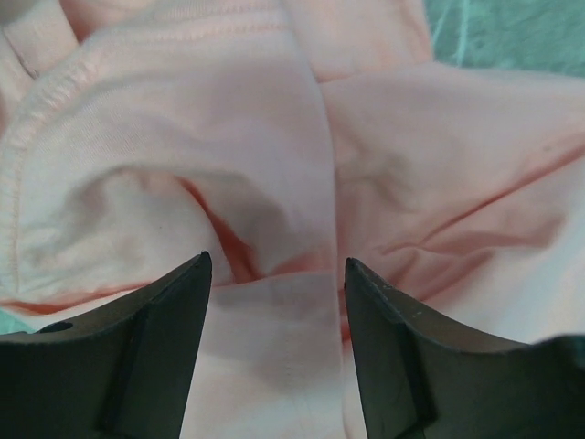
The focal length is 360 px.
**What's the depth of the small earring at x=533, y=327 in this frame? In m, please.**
No small earring in this image

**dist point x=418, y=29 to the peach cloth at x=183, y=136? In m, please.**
About 0.130m

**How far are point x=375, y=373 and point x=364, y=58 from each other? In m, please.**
About 0.146m

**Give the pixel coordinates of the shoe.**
Shoe not found

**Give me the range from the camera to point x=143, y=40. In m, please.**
About 0.130m

